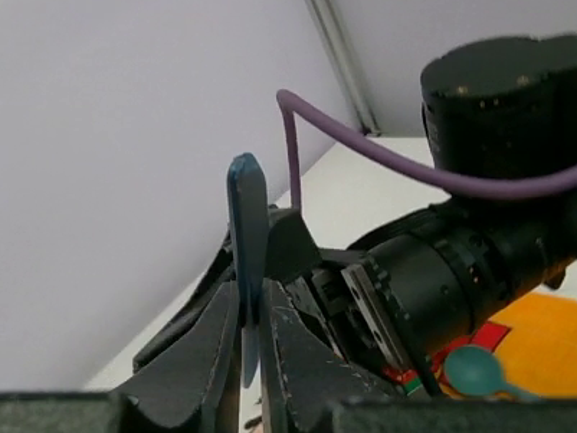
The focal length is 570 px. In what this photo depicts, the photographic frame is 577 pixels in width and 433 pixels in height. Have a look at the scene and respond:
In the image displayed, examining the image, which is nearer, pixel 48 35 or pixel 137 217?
pixel 48 35

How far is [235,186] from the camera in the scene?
0.381ft

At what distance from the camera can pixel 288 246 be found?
21.1 cm

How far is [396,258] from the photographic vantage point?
0.249m

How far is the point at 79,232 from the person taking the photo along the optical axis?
2.284 ft

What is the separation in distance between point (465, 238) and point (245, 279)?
15.3 centimetres

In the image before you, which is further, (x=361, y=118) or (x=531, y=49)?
(x=361, y=118)

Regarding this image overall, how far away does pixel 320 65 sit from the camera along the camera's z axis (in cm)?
93.8

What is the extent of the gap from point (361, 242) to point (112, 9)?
558mm

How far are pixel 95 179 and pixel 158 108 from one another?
0.130 meters

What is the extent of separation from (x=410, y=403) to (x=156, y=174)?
75.4 cm

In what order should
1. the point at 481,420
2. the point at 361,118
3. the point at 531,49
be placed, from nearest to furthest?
the point at 481,420 < the point at 531,49 < the point at 361,118

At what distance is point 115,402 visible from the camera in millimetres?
34

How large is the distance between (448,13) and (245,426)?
591mm

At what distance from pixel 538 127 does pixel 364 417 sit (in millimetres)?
223

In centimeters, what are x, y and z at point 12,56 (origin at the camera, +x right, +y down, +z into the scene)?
(-31.0, -17.9, 61.7)

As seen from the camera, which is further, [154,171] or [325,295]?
[154,171]

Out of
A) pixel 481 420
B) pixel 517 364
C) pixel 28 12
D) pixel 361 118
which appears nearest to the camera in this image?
pixel 481 420

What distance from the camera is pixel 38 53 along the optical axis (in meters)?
0.636

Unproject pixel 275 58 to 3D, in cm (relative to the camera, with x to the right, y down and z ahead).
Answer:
(-2.1, -24.3, 87.4)

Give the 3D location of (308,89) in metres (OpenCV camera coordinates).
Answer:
(0.032, -0.206, 0.930)

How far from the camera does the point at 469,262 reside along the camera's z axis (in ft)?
0.811

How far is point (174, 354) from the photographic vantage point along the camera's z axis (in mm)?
94
